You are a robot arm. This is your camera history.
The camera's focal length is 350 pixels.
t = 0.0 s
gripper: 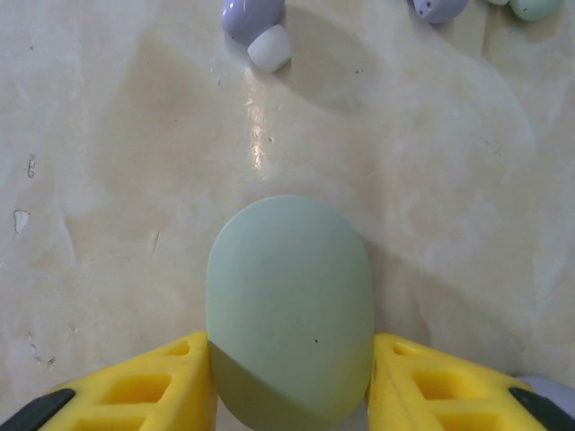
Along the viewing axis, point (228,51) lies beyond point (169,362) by 32 mm.
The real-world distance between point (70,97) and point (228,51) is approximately 49 mm.
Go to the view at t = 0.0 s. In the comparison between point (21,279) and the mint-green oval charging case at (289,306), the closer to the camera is the mint-green oval charging case at (289,306).
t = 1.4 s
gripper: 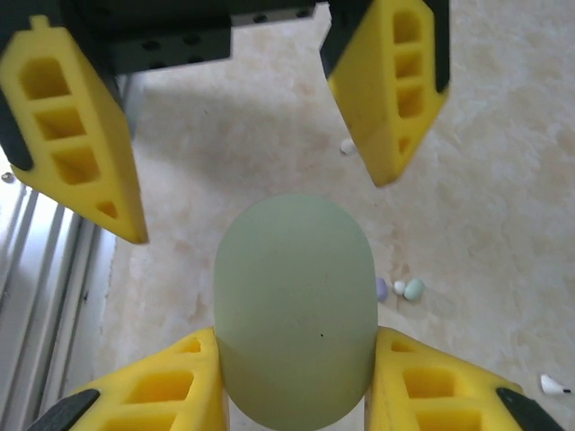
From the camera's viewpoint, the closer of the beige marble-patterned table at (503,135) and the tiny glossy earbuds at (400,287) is the tiny glossy earbuds.
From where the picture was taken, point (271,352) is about 82 mm away.
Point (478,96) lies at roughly 433 mm from the camera.
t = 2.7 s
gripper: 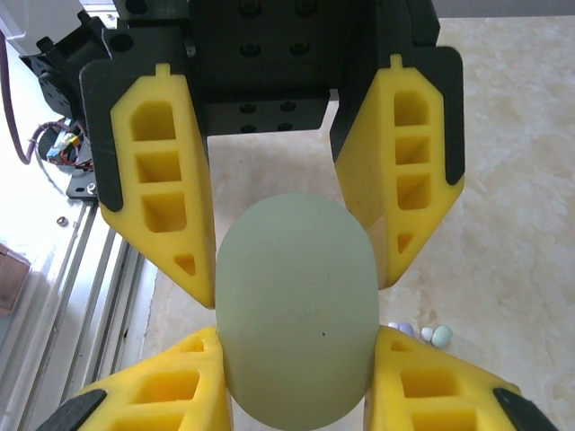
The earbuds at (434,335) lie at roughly 323 mm from the camera.
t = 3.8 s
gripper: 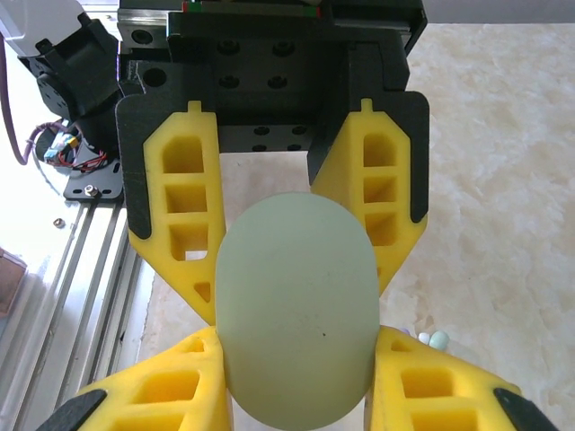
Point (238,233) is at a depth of 84 mm.
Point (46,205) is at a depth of 410 mm.
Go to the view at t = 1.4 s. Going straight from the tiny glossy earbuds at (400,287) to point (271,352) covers 266 mm.
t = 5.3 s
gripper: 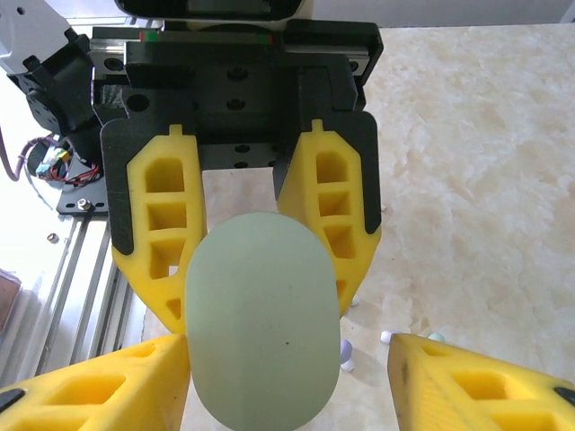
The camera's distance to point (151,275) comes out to 99 mm.
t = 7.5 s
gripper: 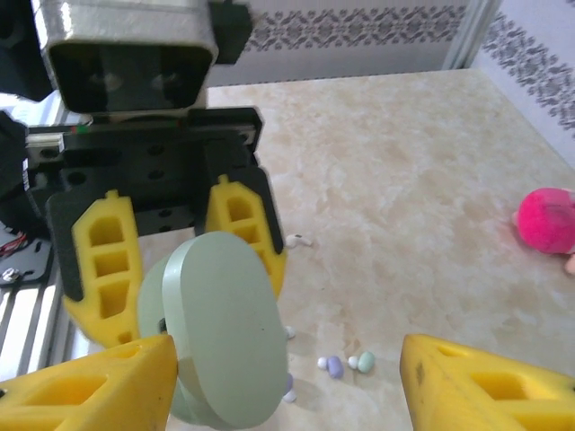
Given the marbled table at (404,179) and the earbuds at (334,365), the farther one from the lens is the marbled table.
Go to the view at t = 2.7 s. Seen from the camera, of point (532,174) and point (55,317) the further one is point (532,174).
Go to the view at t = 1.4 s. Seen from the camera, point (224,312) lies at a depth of 82 mm.
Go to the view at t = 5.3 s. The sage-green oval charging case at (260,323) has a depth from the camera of 84 mm.
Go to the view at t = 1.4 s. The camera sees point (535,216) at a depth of 367 mm.
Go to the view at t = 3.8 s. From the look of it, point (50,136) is 469 mm from the camera.
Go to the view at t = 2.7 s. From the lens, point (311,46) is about 118 mm away.
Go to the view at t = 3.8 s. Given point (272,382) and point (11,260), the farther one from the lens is point (11,260).
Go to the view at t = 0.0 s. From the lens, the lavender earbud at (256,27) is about 96 mm away.
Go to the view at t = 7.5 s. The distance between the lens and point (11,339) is 367 mm.
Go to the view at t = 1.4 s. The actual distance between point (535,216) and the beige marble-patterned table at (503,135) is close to 104 mm.
